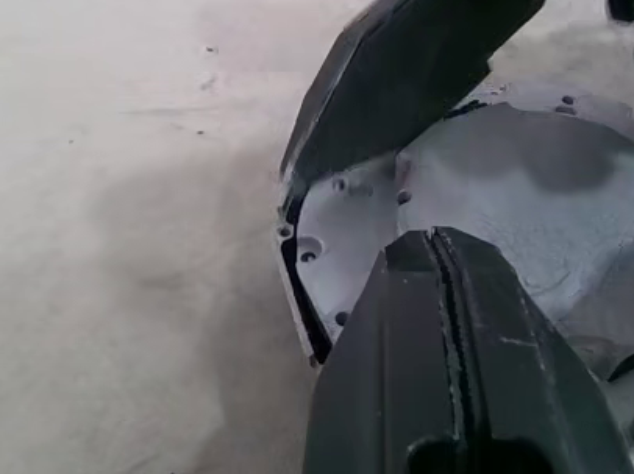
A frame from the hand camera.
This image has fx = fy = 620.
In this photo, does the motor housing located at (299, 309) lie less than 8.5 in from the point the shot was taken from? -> Yes.
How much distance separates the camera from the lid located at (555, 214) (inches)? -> Roughly 4.8 in.
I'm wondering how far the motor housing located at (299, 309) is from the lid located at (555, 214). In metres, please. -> Best guess: 0.055 m.
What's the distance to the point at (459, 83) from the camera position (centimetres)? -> Approximately 13.2 cm.
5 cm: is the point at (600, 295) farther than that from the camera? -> Yes.
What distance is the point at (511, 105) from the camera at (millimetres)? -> It's roughly 145 mm from the lens.
